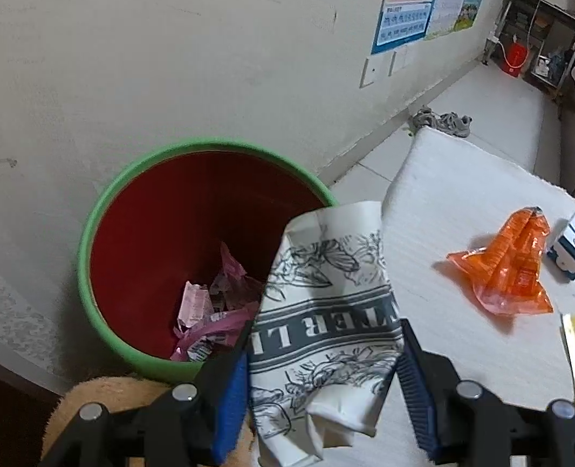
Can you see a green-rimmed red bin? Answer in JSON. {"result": true}
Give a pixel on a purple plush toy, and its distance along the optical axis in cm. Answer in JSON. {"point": null, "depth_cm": null}
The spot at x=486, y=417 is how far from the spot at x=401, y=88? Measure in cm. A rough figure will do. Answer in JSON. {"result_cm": 120}
